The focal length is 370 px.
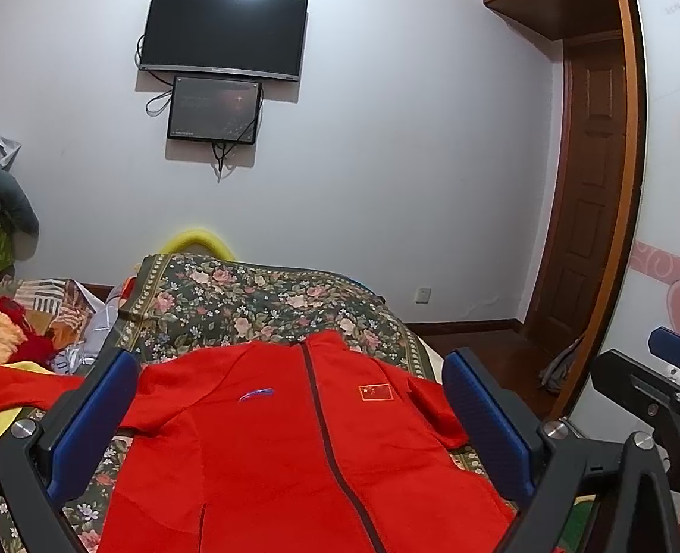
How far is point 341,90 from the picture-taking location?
5.230 feet

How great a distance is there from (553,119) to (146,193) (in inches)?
99.26

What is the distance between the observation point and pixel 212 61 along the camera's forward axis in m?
1.316

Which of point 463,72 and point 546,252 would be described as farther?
point 546,252

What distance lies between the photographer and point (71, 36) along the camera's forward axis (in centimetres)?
109.5

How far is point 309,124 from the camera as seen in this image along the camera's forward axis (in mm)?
1608

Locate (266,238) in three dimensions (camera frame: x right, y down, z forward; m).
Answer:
(-0.353, -0.181, 1.734)

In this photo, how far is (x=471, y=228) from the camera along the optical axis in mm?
2071

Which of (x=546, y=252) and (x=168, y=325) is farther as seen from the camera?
(x=546, y=252)

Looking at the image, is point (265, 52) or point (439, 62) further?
point (439, 62)

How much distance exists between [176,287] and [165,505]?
56.2 cm

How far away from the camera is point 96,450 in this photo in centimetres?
7.4

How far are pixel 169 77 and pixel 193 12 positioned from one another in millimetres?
330

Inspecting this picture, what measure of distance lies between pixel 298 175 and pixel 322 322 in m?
1.011

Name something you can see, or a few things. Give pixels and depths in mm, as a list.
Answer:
- TV (223, 34): 1288 mm
- red zip jacket (276, 471): 427 mm
- floral bedspread (253, 299): 930 mm

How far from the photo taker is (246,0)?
4.136 feet

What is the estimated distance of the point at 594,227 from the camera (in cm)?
175.2

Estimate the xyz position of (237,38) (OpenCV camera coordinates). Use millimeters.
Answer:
(-424, -1046, 1315)
